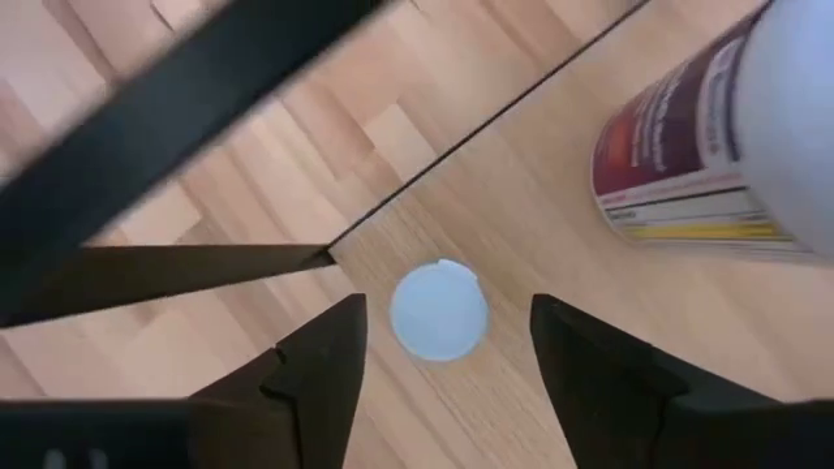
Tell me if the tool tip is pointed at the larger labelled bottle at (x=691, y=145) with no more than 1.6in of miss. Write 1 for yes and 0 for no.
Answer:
0
